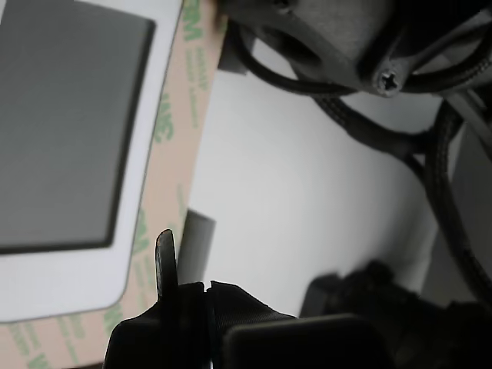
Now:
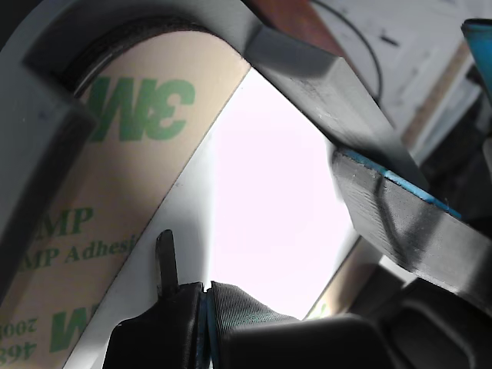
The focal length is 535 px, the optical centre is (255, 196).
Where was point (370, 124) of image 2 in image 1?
out of view
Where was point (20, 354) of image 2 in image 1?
out of view
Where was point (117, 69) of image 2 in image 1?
out of view
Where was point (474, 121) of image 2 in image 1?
out of view
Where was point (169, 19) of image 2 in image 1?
out of view
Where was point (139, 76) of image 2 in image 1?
out of view
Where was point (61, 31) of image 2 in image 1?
out of view
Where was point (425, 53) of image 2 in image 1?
out of view
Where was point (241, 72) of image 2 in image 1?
out of view
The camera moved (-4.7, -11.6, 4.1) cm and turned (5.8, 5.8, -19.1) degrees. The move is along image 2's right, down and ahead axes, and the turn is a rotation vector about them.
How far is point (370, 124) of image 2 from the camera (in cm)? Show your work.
Same point in image 1: out of view, so can't triangulate
Estimated depth ≈ 12.0 cm
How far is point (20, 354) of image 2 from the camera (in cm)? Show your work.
Same point in image 1: out of view, so can't triangulate
Estimated depth ≈ 9.6 cm
